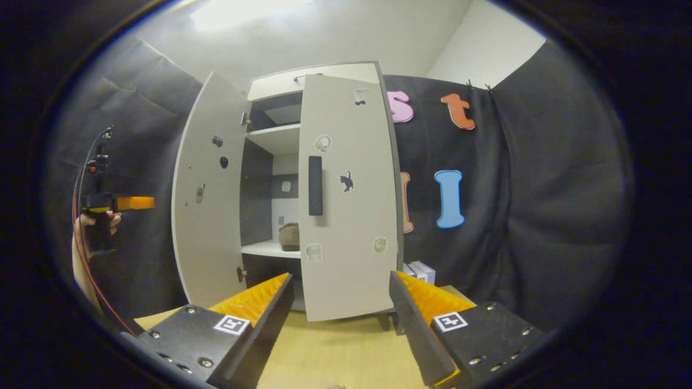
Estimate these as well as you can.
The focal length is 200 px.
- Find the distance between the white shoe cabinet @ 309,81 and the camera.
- It's about 429 millimeters away.
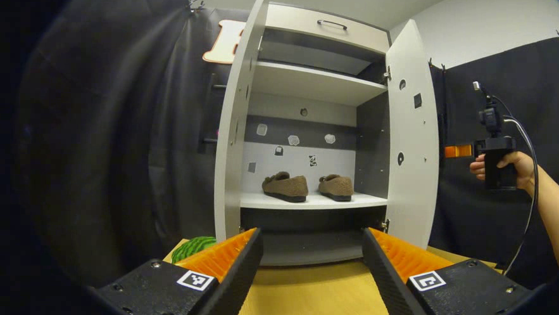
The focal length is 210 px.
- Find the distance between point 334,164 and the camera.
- It's about 805 millimeters away.
